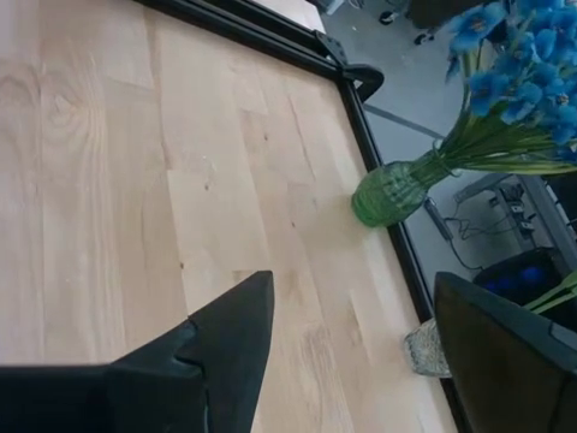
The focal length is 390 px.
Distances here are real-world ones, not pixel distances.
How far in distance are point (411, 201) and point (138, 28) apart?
1.168 feet

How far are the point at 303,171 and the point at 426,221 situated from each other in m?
2.037

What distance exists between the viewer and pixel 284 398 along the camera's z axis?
1.067 ft

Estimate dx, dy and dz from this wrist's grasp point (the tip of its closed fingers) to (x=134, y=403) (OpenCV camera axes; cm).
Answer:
(-3.5, 0.0, -6.7)

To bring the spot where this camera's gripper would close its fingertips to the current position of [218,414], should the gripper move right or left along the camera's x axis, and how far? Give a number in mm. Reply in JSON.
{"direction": "left", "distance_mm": 31}

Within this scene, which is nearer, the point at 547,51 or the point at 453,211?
the point at 547,51

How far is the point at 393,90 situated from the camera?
2.890 m

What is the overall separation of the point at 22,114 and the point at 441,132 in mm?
3238

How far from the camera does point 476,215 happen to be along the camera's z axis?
2.798 m

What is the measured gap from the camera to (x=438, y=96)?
345.5 cm

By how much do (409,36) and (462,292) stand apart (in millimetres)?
4207

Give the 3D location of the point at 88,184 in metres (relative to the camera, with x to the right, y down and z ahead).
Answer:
(-0.153, -0.024, 0.309)

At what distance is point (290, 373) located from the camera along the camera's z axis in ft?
1.113

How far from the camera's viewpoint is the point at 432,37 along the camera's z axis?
13.471 feet

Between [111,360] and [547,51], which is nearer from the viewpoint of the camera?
[111,360]

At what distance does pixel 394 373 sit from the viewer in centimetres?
41.4

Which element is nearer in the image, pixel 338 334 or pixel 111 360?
pixel 111 360

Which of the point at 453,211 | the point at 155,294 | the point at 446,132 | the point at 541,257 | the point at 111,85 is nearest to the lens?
the point at 155,294

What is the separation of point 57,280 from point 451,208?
2671 millimetres

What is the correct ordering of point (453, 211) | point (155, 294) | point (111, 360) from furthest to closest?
point (453, 211)
point (155, 294)
point (111, 360)

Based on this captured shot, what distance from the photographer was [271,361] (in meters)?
0.334

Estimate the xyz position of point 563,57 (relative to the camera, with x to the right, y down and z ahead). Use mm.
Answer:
(234, -136, 311)

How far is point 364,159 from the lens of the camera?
1.860ft

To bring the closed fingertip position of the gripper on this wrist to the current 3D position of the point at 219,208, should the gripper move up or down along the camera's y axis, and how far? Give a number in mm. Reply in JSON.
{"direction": "up", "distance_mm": 26}

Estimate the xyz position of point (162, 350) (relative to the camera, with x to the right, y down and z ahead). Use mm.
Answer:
(-20, 21, 63)

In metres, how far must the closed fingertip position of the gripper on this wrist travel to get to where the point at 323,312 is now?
0.297

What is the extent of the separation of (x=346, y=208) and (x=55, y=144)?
31.5 centimetres
